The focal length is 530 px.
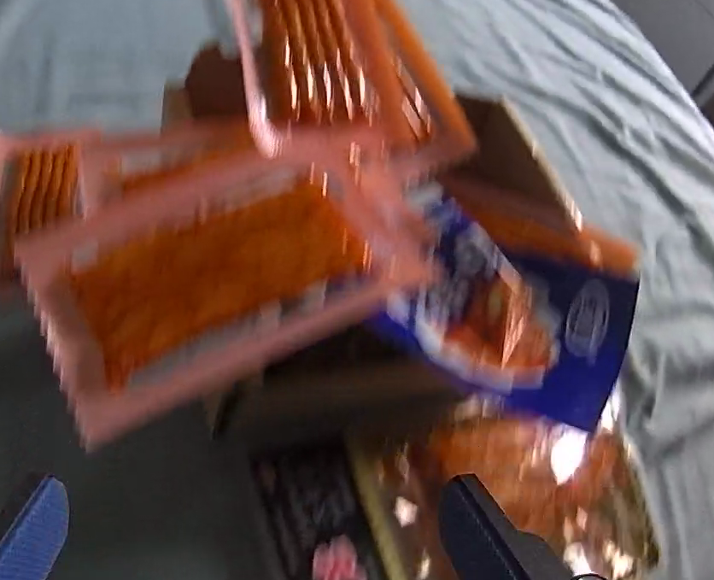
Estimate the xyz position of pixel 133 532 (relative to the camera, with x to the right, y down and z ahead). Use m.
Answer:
(-0.084, 0.095, 0.176)

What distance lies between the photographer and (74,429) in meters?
0.19

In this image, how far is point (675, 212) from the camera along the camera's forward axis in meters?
0.43

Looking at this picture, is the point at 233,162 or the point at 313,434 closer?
the point at 233,162

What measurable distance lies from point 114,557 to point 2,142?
230mm

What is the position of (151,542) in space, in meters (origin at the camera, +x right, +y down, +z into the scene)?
(-0.077, 0.099, 0.176)

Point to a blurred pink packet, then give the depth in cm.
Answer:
[207, 296], 13.8 cm

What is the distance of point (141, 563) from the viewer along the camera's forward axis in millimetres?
171

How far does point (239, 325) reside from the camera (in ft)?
0.44

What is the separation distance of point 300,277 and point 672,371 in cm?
31.5

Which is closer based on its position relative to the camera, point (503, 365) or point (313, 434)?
point (503, 365)

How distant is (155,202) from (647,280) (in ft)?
1.19

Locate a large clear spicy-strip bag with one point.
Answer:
(431, 570)

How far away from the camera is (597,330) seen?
0.19 m

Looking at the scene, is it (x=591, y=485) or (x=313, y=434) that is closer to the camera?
(x=313, y=434)

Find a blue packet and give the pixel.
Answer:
(516,314)

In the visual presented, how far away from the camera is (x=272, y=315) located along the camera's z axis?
5.41 inches

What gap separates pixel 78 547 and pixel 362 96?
0.21 metres

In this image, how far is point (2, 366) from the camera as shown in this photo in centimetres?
18.4

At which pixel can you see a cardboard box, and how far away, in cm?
(507, 160), 26.5 cm

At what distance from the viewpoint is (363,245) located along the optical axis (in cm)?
15.4
